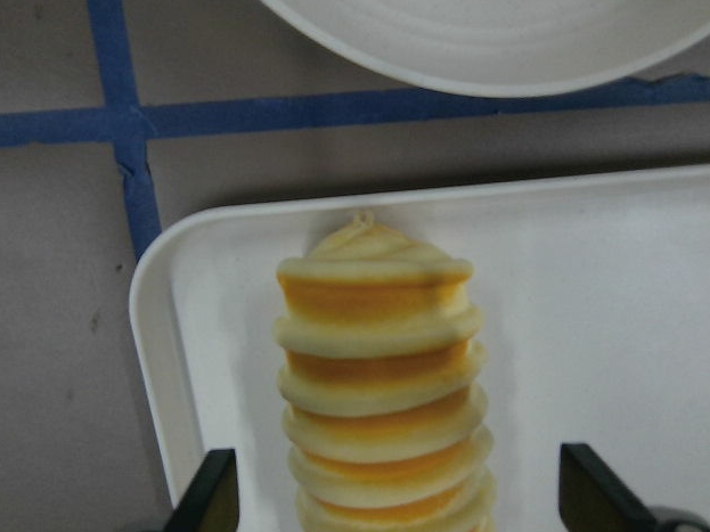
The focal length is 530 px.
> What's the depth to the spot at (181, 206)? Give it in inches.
The camera is 6.7 in from the spot at (181, 206).
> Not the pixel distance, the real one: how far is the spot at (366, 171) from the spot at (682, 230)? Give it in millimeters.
That's roughly 111 mm.
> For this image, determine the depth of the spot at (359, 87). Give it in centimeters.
I'd estimate 16.1 cm.
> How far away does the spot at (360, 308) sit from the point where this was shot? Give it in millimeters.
I'd estimate 142 mm.
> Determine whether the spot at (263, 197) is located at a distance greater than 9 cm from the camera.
yes
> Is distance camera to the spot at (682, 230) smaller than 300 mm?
yes
